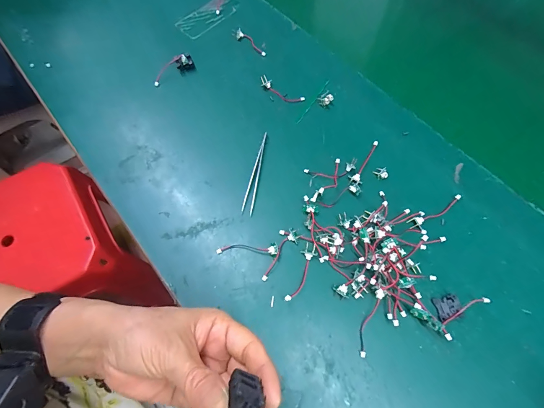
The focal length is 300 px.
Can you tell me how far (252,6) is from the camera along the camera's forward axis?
1.515 feet

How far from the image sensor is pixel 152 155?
346mm

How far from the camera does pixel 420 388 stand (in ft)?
0.82

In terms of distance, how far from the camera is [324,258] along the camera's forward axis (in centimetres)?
29.2

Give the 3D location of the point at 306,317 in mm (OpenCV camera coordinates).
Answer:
(31, 104, 271)

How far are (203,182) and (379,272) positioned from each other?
203 mm

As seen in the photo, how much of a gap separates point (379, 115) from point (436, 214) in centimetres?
13.8

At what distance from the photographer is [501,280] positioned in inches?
11.37

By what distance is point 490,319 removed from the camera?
0.27 metres

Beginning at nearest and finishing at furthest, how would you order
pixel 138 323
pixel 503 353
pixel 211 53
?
pixel 138 323 → pixel 503 353 → pixel 211 53

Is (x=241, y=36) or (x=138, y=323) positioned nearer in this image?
(x=138, y=323)

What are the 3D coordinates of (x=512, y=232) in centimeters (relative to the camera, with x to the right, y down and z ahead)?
(25.2, 3.0, 30.9)

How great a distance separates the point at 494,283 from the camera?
0.939 feet

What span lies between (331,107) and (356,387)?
30.8cm

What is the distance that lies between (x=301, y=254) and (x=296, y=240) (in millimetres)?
16

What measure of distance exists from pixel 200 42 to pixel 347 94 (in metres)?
0.23

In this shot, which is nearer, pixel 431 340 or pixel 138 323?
pixel 138 323

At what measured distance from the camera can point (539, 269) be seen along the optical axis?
0.29 meters

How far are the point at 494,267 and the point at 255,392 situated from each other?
10.32 inches

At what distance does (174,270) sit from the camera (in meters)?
0.29

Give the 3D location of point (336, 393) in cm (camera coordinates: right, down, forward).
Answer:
(5.4, 15.9, 24.7)

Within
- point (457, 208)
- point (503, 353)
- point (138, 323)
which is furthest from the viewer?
point (457, 208)

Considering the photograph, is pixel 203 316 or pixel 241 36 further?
pixel 241 36
